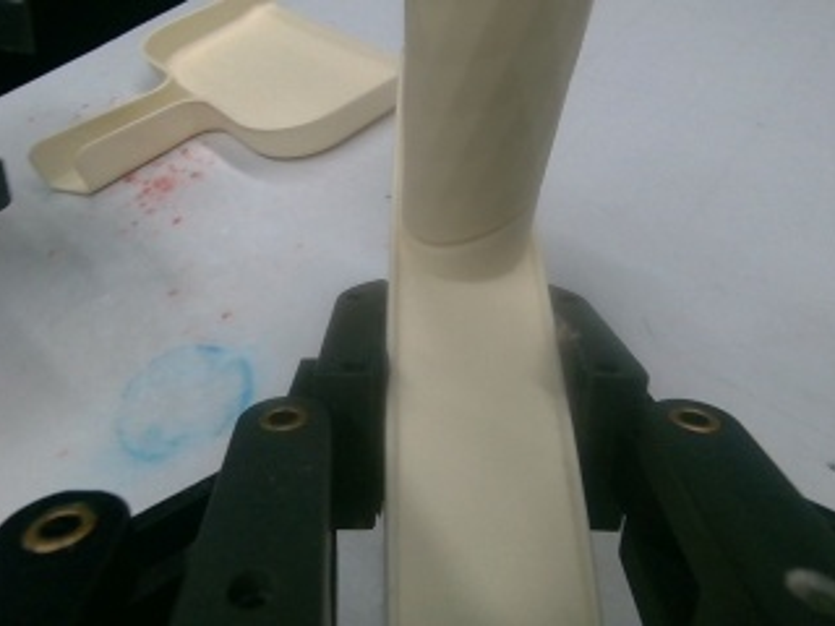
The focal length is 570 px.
Query: The handle at <84, 157>: how long?
Result: 8.6 centimetres
Query: Width across the handle at <84, 157>, please.
Result: 3.1 centimetres
